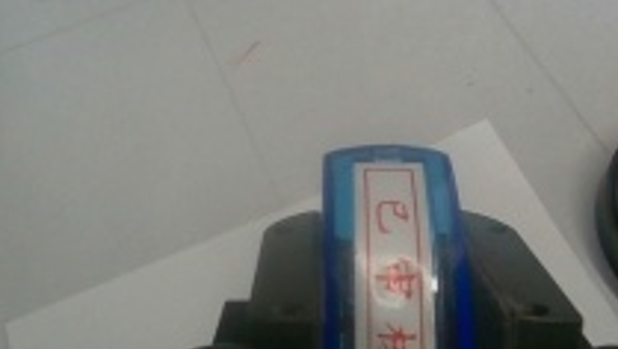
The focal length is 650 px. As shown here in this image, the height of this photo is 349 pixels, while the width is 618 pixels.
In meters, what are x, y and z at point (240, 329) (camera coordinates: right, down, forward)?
(-0.008, 0.018, 0.075)

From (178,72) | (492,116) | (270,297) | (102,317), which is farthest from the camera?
(178,72)

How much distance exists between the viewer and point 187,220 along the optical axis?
0.19m

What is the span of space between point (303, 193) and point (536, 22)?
9.7 cm

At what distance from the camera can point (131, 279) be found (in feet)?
0.59

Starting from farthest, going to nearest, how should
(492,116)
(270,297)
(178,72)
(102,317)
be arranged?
(178,72), (492,116), (102,317), (270,297)

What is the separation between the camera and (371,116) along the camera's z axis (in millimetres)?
199

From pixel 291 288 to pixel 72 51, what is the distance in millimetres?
173

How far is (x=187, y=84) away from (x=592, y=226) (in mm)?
131

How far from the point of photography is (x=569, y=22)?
0.21m

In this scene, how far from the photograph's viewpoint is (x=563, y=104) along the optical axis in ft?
0.64

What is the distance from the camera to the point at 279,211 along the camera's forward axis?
185 millimetres

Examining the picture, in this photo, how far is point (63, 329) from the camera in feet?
0.57

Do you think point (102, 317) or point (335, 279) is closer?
point (335, 279)

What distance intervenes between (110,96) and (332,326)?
0.15 m

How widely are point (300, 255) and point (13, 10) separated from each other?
0.633 ft

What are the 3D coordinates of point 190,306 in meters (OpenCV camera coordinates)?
(-0.032, 0.036, 0.173)

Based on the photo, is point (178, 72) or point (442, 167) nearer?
point (442, 167)

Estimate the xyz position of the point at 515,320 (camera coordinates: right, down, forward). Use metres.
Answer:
(0.023, 0.016, 0.070)

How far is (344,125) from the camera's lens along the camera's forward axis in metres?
0.20

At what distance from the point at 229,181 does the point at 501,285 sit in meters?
0.12

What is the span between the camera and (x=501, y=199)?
179mm

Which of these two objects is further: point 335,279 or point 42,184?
point 42,184
